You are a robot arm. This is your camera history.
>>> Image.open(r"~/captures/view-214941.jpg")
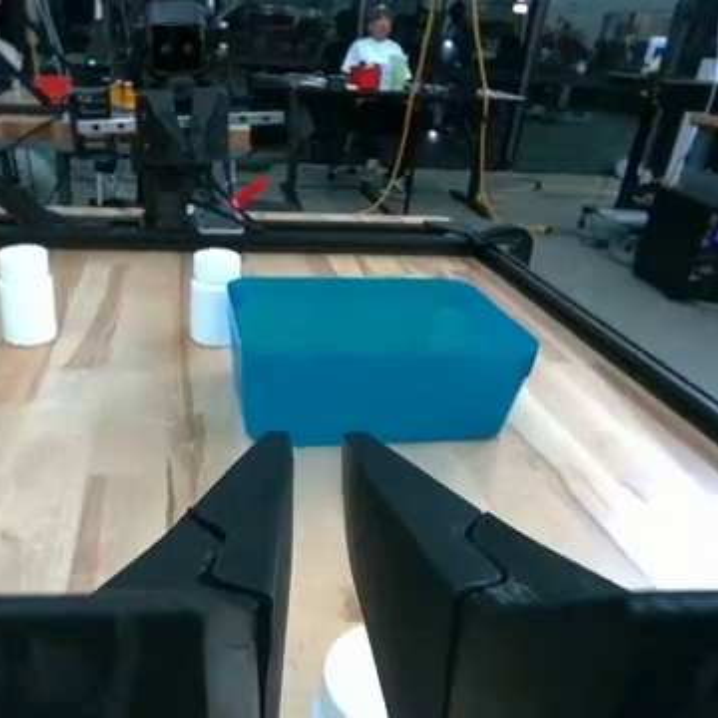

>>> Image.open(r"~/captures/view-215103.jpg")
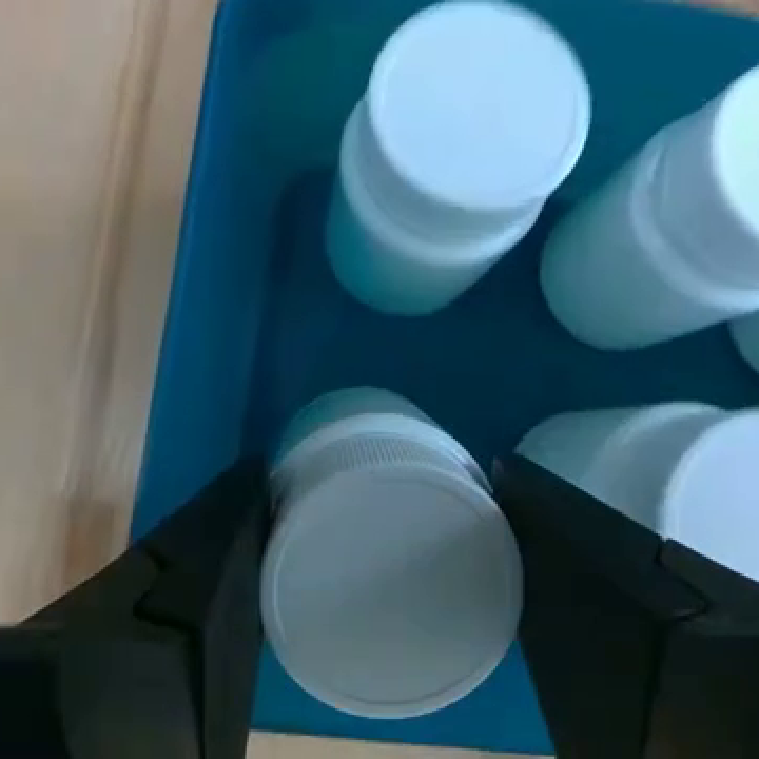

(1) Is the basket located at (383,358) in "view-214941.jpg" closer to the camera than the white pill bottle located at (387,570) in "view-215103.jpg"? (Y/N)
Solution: N.
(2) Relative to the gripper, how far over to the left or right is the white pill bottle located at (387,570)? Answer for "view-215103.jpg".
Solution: 0.003 meters left.
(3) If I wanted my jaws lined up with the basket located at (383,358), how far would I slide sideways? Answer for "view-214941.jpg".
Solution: 0.058 meters right.
